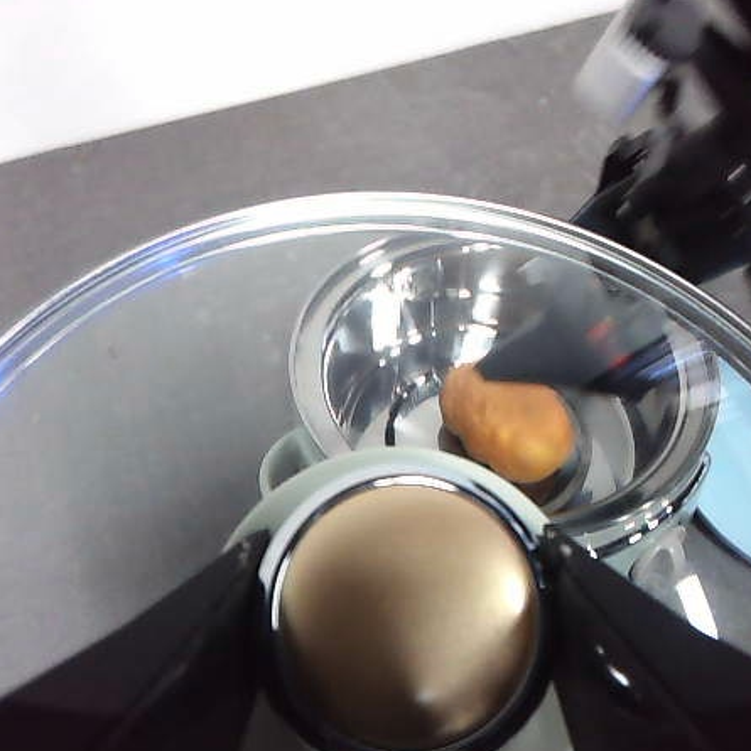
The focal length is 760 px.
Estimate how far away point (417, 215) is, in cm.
21.4
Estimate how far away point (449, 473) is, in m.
0.114
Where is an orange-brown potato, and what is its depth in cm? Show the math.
Position in the image: (513, 426)
Edge pixels: (441, 409), (573, 445)
Apparent size = √((573 - 441)² + (445 - 409)²) = 137 px
True size ≈ 8.3 cm
Depth = focal length · true size / apparent size = 760 · 8.3 / 137 = 46.0 cm
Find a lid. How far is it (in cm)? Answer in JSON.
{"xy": [78, 473], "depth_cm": 54.0}
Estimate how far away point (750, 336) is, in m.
0.197
